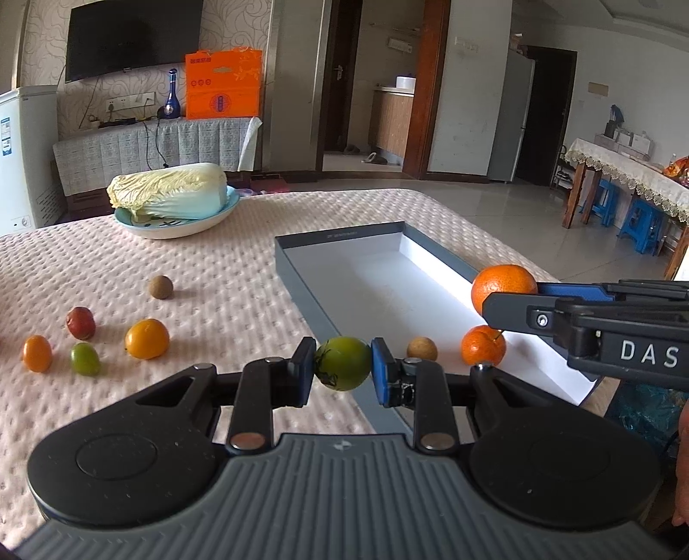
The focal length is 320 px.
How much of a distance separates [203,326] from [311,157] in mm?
2119

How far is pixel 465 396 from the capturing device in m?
0.091

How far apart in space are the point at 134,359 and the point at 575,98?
4777 mm

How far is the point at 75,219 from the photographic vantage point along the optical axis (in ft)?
4.502

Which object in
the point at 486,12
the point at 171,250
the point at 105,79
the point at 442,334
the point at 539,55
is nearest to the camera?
the point at 442,334

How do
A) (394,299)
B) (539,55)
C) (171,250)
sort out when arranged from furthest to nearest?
1. (539,55)
2. (171,250)
3. (394,299)

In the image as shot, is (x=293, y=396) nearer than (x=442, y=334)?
Yes

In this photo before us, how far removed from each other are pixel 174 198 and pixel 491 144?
3.183m

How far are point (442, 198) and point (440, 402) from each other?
2.473 meters

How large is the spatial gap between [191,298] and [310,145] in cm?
206.1

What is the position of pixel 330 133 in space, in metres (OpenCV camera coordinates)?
(-0.139, -1.513, 3.358)

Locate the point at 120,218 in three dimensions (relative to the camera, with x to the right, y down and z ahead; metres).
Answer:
(-0.328, -0.076, 0.386)

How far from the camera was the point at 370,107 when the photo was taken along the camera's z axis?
11.056 ft

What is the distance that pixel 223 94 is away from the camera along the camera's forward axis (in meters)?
1.411

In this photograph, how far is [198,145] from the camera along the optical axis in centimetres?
149.8

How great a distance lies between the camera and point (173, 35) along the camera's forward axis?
1340mm

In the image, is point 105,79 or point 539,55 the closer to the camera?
point 105,79

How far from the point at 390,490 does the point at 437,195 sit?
2545 millimetres

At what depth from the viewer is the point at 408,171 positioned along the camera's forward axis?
110.02 inches

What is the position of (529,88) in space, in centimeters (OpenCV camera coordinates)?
(201.0, -195.8, 263.4)

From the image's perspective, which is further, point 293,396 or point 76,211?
point 76,211

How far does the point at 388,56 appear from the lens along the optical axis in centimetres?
308.3

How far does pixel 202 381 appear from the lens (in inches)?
3.35
